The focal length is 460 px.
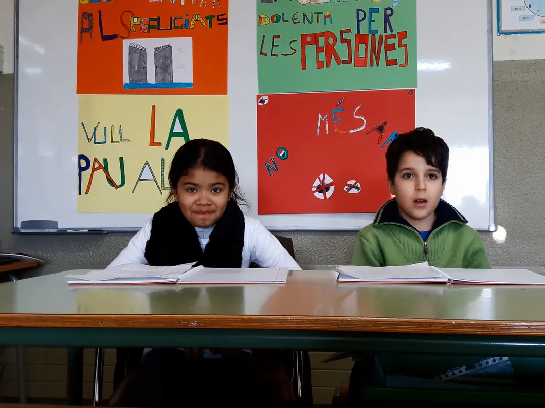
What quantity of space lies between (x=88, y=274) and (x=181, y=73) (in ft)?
4.19

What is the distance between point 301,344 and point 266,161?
1.45m

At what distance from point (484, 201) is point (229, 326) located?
1.65 meters

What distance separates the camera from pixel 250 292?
2.74 feet

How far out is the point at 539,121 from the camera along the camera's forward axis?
1.96 metres

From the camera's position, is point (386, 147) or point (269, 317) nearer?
point (269, 317)

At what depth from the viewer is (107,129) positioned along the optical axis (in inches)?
82.9

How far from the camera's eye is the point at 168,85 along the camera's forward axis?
6.84ft

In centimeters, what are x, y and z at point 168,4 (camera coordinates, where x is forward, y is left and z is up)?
(209, 47, 91)

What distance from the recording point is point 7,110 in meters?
2.19

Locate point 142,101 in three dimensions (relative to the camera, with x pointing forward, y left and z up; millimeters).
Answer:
(2093, 593, 467)

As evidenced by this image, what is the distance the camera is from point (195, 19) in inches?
81.9

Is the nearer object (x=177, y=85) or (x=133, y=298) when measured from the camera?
(x=133, y=298)

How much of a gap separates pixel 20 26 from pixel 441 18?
1.93 metres

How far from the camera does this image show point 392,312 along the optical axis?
641 mm

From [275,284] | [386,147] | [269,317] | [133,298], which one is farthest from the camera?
[386,147]

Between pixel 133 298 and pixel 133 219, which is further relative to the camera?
pixel 133 219

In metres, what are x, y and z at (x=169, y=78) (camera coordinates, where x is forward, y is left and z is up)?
(2.09, 0.47, 0.57)

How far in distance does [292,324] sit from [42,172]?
1.91 metres

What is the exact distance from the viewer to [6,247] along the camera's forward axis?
218cm

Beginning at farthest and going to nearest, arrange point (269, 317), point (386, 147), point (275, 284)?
point (386, 147) → point (275, 284) → point (269, 317)

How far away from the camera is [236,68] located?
2066mm

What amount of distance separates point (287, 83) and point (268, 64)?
0.12 m
